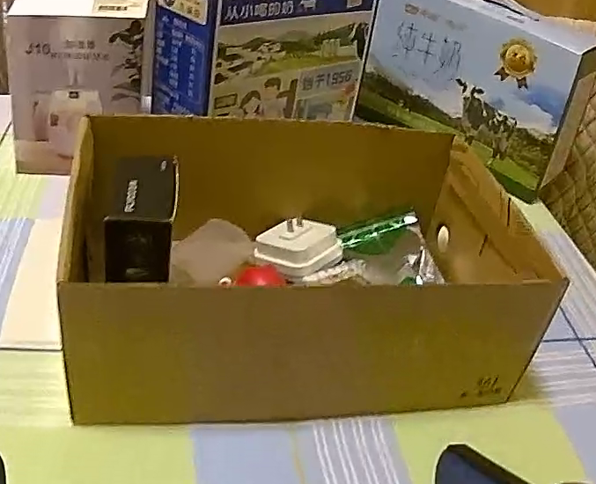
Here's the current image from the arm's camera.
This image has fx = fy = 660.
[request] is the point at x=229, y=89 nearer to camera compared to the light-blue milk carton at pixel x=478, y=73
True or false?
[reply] true
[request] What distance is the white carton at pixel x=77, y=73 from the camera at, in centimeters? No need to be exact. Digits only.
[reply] 59
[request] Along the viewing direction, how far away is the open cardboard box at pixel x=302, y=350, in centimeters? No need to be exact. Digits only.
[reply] 41
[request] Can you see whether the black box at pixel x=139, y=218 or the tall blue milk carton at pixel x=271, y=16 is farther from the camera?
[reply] tall blue milk carton
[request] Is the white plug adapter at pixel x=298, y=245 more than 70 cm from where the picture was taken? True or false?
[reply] false
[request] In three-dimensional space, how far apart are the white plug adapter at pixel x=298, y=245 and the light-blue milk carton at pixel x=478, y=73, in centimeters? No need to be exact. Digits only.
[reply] 36
